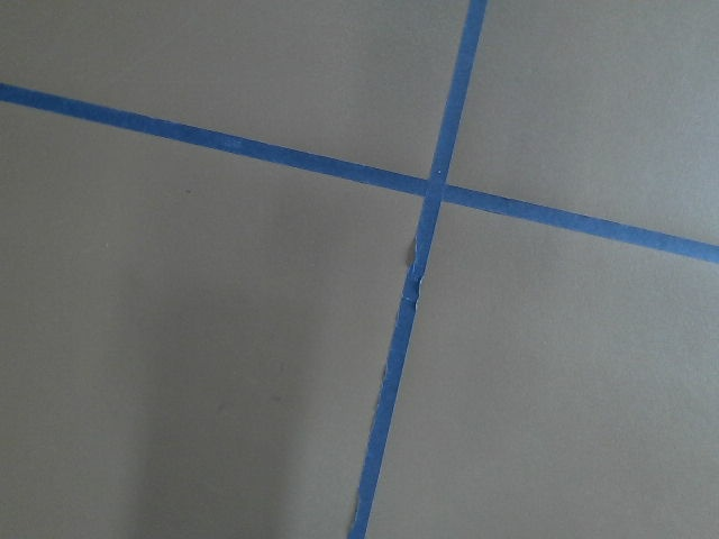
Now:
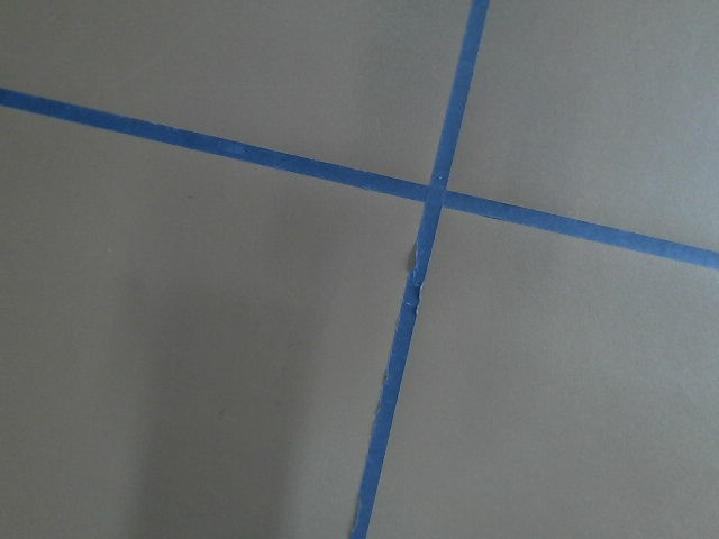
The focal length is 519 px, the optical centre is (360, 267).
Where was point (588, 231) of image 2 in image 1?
[588, 225]
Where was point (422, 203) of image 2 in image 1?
[422, 197]
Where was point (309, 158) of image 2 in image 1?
[308, 153]
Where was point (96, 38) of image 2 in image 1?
[93, 32]
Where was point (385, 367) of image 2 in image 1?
[385, 362]
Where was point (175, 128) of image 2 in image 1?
[173, 122]
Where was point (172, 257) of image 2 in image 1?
[170, 252]
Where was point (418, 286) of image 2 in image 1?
[417, 281]
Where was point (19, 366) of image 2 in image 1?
[17, 362]
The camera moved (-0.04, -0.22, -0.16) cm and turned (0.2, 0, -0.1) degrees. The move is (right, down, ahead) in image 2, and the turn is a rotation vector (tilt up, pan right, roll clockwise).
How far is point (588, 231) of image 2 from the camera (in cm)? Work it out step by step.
In image 1: (588, 225)
Lens distortion: small
Without the rotation = (588, 225) rotated by (-0.2, 0, 0.1) degrees = (588, 227)
Shift in y = 227 - 231 = -4 px, too small to triangulate
Depth by eye ≈ 30.6 cm
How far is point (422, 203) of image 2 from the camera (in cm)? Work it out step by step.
In image 1: (422, 197)
Lens distortion: small
Without the rotation = (422, 197) rotated by (-0.2, 0, 0.1) degrees = (422, 199)
Shift in y = 199 - 203 = -4 px, too small to triangulate
Depth by eye ≈ 30.5 cm
